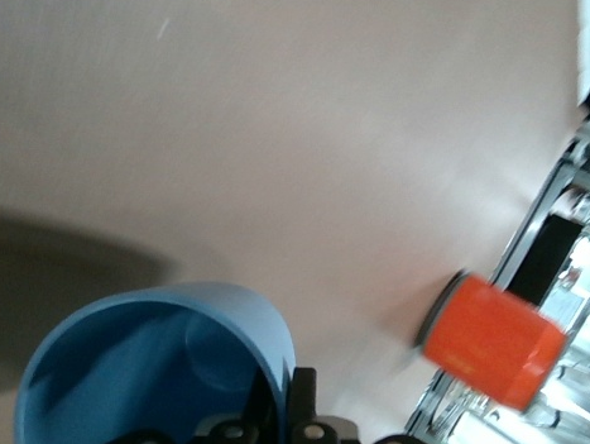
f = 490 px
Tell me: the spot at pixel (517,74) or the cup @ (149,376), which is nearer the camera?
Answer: the cup @ (149,376)
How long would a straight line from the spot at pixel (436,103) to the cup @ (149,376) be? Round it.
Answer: around 32cm
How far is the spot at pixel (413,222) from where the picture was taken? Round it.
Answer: around 52cm
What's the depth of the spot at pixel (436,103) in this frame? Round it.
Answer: around 41cm
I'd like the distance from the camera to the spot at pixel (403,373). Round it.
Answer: around 91cm
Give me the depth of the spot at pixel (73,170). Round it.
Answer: around 18cm
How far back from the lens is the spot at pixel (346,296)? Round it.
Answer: around 46cm
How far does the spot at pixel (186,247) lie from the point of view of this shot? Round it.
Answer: around 24cm
